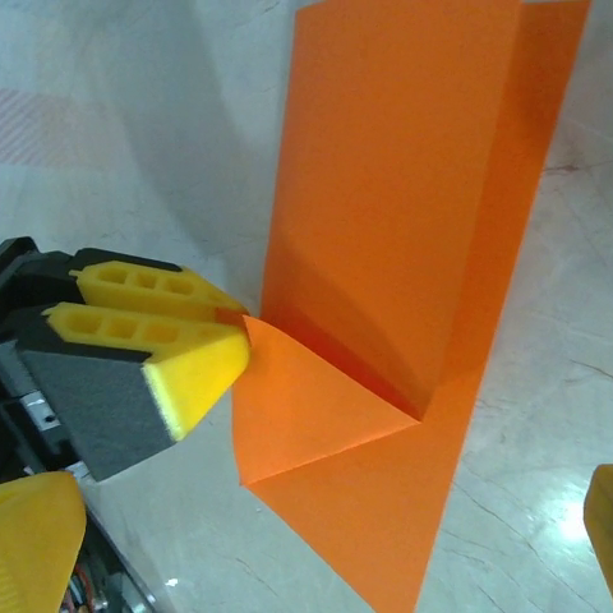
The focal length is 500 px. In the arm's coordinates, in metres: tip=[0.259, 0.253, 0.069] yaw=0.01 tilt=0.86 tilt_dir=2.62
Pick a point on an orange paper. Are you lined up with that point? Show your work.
Orange paper: pixel (425, 102)
Where the gripper would land if lowered straight down: (488, 426)
Gap right in the image ≈ -0.011 m
Gap up in the image ≈ 0.085 m
Image right, in the arm's axes = (cos(yaw), sin(yaw)) = (cos(0.01), sin(0.01)) = (1.000, 0.010)
Image up, in the arm's axes = (-sin(yaw), cos(yaw)) = (-0.010, 1.000)
Move = gap right × image right + gap up × image up = -0.011 × (1.000, 0.010) + 0.085 × (-0.010, 1.000) = (-0.012, 0.085) m
New position = tip + move = (0.259, 0.253) + (-0.012, 0.085) = (0.247, 0.338) m
Length of the move = √((-0.012)² + 0.085²) = 0.086 m
Lined up (within 0.02 m)? 0.086 ≥ 0.02, so no
